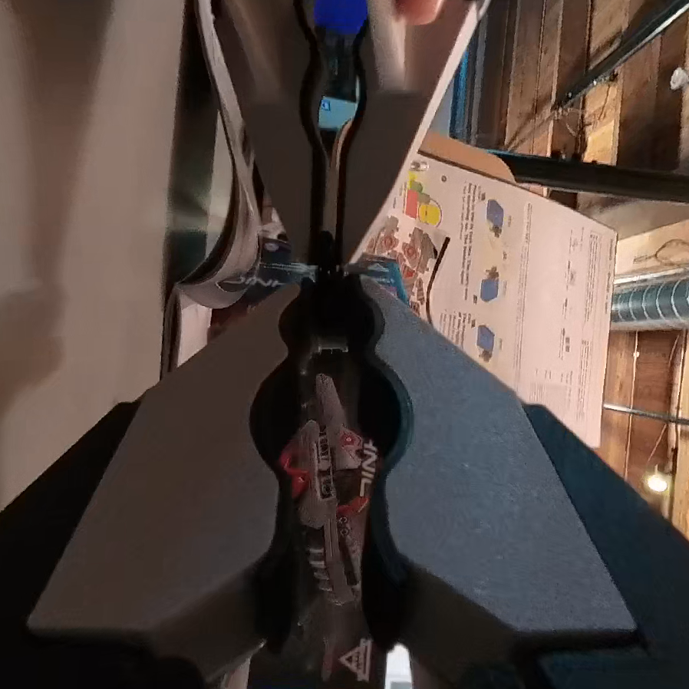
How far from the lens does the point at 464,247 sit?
62.7 cm

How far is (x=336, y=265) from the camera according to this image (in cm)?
14.5

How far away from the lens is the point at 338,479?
424 millimetres

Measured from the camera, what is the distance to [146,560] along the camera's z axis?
0.236 feet
